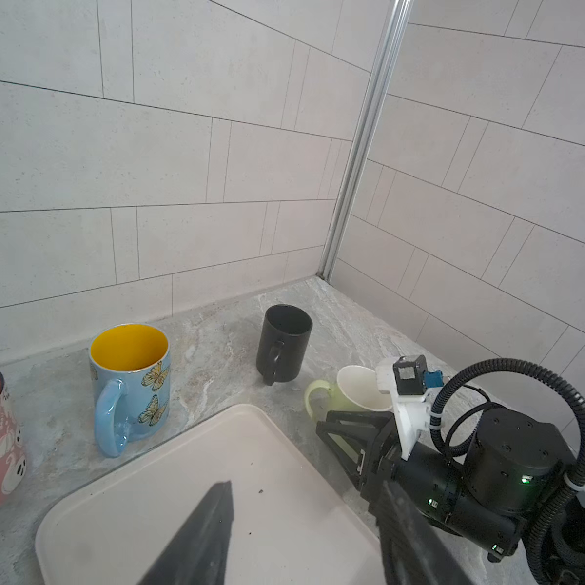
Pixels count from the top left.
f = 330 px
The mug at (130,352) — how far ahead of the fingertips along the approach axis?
293 mm
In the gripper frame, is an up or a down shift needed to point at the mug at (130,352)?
down
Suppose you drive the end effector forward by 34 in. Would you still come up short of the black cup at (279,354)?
no
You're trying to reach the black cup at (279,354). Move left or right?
left
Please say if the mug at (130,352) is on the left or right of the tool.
left
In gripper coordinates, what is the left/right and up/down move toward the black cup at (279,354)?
left: 33 mm and down: 193 mm
